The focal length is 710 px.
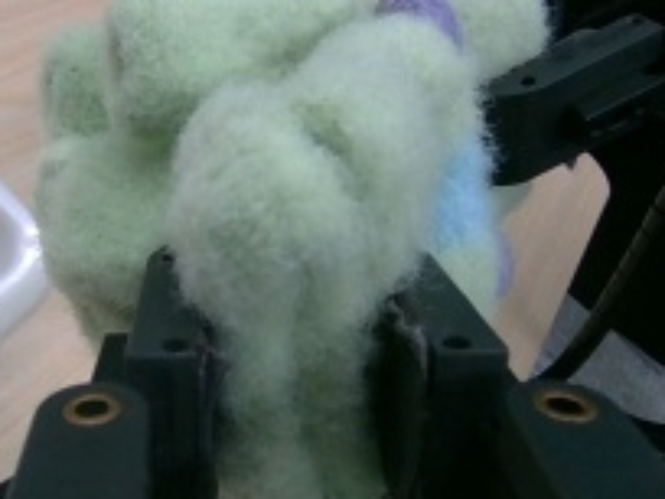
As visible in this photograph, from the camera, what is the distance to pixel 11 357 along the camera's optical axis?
0.223 meters

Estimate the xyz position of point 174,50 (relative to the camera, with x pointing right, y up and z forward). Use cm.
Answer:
(-1.9, 2.4, 8.3)

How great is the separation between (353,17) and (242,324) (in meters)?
0.048

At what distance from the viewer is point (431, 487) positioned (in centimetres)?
7.5

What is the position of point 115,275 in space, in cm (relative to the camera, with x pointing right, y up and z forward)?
(-2.8, -0.3, 8.7)

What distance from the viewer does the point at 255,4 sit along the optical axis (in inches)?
3.55

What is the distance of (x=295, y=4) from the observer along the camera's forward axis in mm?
94

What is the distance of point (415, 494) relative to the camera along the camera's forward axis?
0.077 metres

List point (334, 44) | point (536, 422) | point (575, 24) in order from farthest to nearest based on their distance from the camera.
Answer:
point (575, 24) > point (334, 44) > point (536, 422)

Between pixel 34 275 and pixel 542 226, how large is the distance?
0.346 meters

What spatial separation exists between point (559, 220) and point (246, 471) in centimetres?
40.1

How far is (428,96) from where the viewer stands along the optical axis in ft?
0.296

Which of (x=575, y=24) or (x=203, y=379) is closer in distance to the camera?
(x=203, y=379)

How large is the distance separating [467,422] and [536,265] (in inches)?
14.05

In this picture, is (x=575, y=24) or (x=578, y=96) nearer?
(x=578, y=96)

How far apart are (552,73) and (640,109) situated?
0.023 m

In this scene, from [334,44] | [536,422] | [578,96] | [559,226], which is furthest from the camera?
[559,226]

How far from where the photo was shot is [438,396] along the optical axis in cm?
7.3

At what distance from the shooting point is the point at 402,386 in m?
0.079

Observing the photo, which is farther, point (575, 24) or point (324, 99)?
point (575, 24)

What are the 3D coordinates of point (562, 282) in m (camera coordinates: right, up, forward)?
(0.127, -0.018, 0.423)

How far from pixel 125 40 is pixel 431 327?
49 millimetres

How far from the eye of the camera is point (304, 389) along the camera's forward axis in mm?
85
